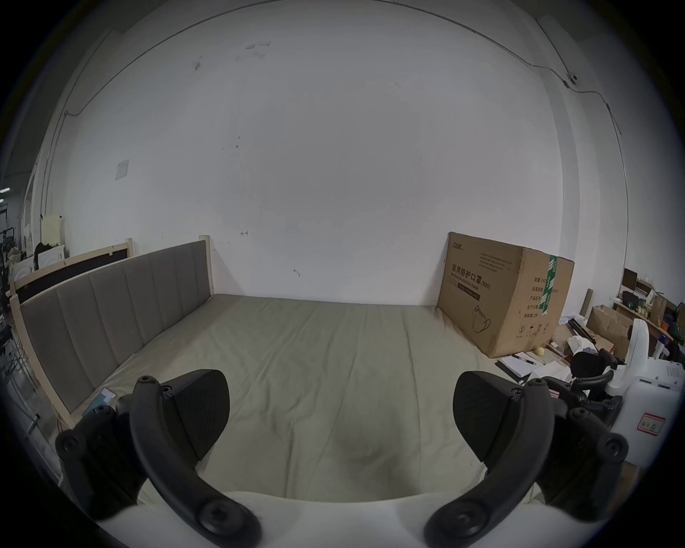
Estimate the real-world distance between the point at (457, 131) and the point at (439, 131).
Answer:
About 6 inches.
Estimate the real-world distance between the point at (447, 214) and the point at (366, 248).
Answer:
About 22 inches.
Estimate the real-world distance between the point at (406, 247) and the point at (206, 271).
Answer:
About 49 inches.
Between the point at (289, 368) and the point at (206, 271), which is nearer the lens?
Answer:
The point at (289, 368).
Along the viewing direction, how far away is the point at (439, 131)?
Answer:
About 38 inches.
